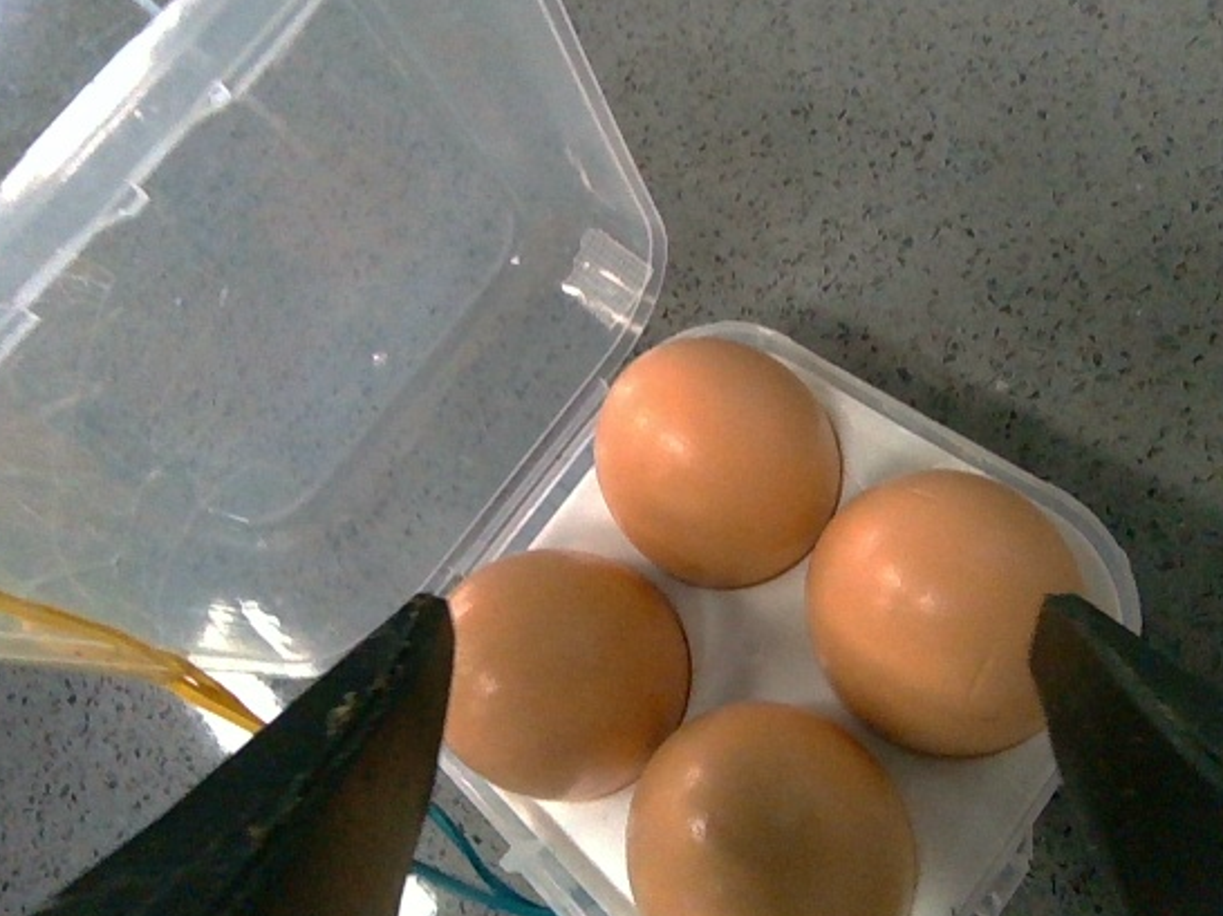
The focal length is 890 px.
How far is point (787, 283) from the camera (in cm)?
21.6
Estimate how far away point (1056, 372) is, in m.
0.18
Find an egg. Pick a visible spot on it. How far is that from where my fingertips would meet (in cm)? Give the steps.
Where the fingertips would meet: pixel (723, 619), depth ≈ 10.0 cm
Egg: pixel (570, 659), depth ≈ 13.9 cm
Ahead = object depth - fingertip depth = 13.9 - 10.0 = 3.9 cm
Right of the fingertips ≈ -2.1 cm
Down from the fingertips ≈ 1.5 cm
Total distance = √(ahead² + right² + down²) = √(3.9² + (-2.1)² + 1.5²) = 4.7 cm
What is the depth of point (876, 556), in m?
0.12
